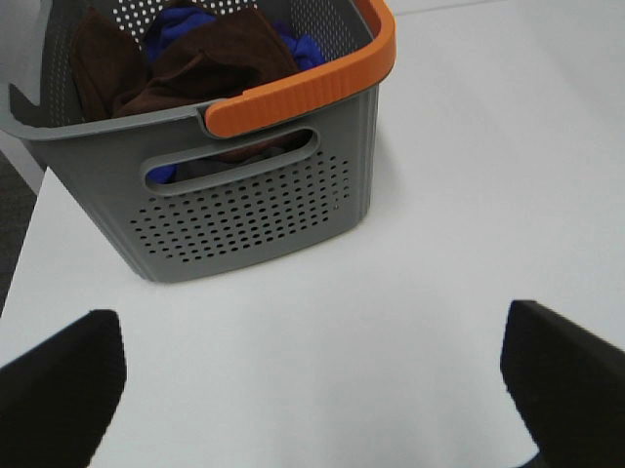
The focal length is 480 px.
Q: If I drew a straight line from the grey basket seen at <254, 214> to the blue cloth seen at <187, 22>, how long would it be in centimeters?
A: 32.2 cm
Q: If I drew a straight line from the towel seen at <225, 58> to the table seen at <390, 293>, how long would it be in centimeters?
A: 27.0 cm
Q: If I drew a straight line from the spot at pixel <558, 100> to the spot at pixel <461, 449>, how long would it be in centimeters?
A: 39.8 cm
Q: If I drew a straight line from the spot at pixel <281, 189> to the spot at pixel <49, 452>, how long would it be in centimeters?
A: 28.2 cm
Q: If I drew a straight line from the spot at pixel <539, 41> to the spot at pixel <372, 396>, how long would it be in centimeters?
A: 50.7 cm
